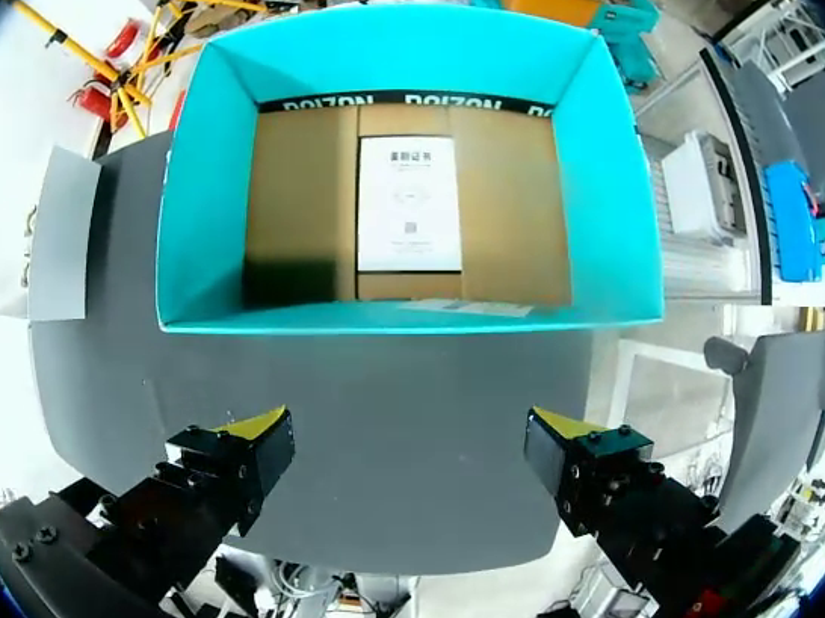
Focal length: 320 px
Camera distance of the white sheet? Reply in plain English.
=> Along the camera's viewing axis, the white sheet is 34.5 centimeters out.
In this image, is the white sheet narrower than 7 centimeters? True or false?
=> false
